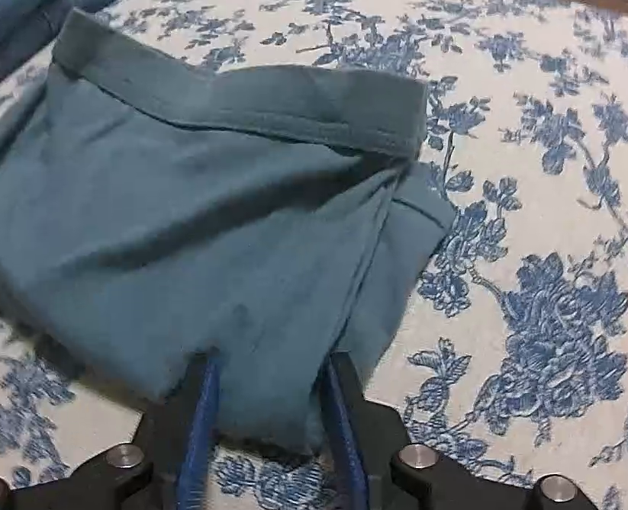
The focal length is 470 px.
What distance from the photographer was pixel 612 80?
22.7cm

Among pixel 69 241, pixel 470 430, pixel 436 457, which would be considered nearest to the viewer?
pixel 436 457

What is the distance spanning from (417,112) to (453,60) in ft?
0.37

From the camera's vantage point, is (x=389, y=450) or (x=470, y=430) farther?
(x=470, y=430)

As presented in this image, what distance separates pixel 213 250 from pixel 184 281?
0.046ft

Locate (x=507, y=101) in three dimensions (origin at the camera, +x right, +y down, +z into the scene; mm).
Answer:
(99, -77, 215)

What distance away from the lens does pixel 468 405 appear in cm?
12.6

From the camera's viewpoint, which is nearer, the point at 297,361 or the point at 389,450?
the point at 389,450

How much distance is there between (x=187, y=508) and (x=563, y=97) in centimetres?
24.7

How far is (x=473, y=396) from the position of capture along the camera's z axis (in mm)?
127

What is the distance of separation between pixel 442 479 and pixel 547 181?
0.478 feet

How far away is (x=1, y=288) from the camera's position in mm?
142

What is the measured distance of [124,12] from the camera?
1.155ft

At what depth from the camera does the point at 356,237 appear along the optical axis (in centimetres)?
14.8

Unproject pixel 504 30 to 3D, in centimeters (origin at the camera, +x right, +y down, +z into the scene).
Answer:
(12.8, -14.5, 26.6)

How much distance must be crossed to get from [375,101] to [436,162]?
0.153 ft

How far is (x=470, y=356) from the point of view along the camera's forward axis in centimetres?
13.5

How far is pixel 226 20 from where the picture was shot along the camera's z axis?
305mm

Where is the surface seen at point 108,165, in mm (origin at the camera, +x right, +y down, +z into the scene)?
(-80, -35, 169)

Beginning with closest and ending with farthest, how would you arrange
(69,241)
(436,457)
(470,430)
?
1. (436,457)
2. (470,430)
3. (69,241)

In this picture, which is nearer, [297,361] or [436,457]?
[436,457]

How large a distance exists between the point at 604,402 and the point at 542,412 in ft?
0.07

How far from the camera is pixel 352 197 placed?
15.7 cm
